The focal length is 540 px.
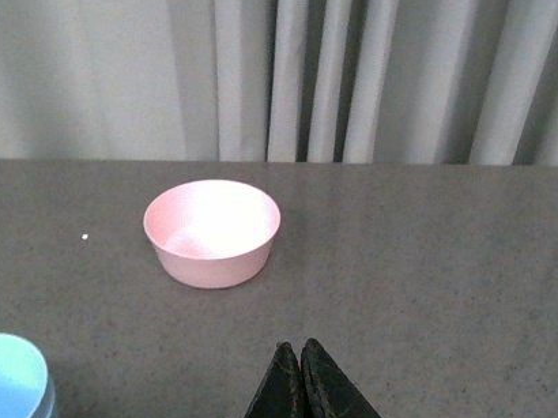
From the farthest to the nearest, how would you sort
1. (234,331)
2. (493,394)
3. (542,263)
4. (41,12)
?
(41,12), (542,263), (234,331), (493,394)

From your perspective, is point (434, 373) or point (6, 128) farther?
point (6, 128)

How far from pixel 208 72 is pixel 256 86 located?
0.05 m

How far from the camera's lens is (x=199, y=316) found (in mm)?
428

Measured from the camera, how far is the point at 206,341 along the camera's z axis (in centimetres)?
40.6

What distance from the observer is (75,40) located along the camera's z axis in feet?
1.87

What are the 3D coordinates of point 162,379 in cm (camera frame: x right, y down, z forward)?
(-8.2, 12.1, 37.5)

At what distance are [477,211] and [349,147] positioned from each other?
0.16m

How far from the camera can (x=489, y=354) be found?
0.41m

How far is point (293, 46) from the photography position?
1.837 feet

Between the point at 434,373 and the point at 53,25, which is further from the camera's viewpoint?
the point at 53,25

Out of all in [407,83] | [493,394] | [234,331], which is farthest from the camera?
[407,83]

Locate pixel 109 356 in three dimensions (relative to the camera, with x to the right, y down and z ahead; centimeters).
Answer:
(-12.6, 10.9, 39.1)

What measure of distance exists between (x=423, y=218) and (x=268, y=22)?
255 mm

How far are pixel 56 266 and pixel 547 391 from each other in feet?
1.33

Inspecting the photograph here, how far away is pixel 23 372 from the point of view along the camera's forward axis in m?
0.29

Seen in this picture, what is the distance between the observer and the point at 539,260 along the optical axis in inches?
19.99

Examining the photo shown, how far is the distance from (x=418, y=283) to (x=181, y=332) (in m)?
0.21

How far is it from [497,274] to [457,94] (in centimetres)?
23.7

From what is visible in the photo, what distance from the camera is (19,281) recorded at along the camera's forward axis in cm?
45.6

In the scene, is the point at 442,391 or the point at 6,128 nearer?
the point at 442,391

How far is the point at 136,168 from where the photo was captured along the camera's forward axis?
2.047 feet

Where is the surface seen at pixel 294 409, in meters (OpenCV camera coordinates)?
(0.002, 0.029, 0.078)
